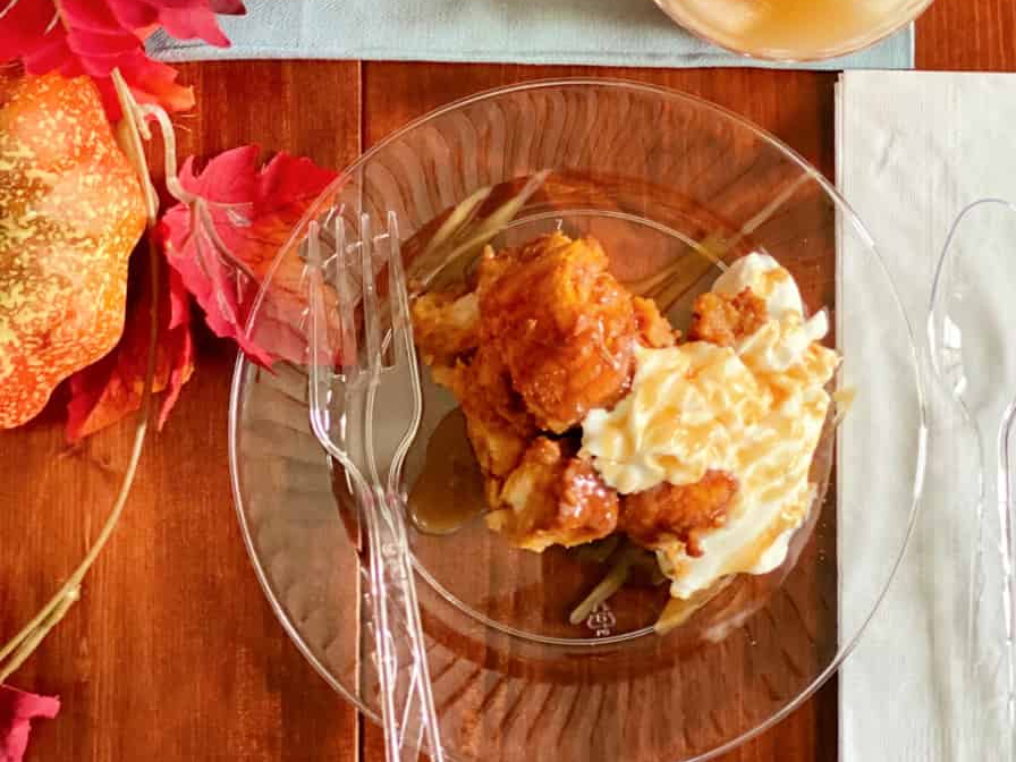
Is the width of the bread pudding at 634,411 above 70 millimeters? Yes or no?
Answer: yes
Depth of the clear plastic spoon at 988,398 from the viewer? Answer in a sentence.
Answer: The range from the camera to the clear plastic spoon at 988,398 is 645 millimeters.
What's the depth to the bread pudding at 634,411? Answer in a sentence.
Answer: From where the picture was taken, the bread pudding at 634,411 is about 608 millimeters away.
